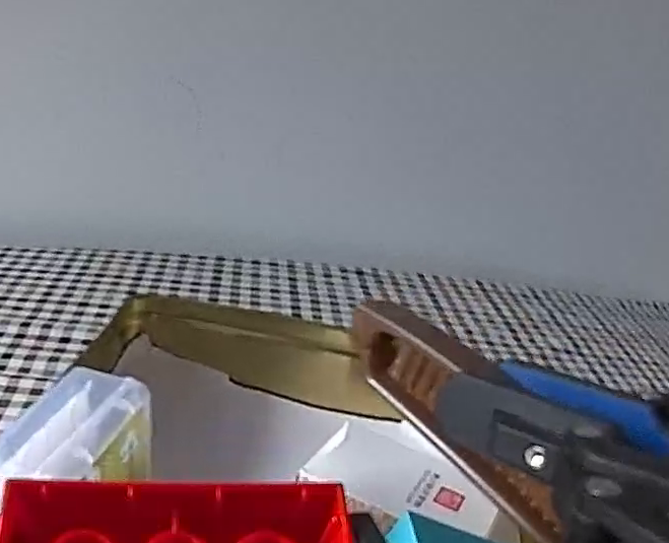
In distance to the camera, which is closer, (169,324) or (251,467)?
(251,467)

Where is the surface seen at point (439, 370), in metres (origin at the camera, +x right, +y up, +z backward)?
(0.030, -0.027, -0.171)

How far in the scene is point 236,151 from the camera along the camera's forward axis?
472mm

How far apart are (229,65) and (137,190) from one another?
123mm

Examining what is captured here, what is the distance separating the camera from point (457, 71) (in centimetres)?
47.8

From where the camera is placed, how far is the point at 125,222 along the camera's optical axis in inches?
18.77

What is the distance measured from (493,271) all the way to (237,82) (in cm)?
27.5

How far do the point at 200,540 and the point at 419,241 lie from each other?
17.72 inches

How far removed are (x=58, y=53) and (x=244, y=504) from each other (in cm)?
42.0

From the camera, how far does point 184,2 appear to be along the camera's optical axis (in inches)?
16.55

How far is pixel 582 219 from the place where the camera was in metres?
0.549

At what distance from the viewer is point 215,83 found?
449 mm

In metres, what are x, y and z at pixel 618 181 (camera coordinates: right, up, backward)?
(0.272, 0.091, -0.540)

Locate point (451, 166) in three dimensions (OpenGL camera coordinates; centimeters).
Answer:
(9.9, 8.7, -50.8)

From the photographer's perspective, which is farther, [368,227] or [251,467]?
[368,227]

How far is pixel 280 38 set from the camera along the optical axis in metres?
0.445

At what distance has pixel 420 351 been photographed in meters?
0.175

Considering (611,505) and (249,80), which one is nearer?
(611,505)

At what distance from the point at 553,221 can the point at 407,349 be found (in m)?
0.411

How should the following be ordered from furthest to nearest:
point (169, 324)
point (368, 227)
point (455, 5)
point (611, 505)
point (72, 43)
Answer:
1. point (368, 227)
2. point (455, 5)
3. point (72, 43)
4. point (169, 324)
5. point (611, 505)

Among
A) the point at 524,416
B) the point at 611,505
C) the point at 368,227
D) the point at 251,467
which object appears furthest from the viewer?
the point at 368,227

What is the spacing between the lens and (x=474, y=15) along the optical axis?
462mm

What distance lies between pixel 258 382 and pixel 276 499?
200 millimetres
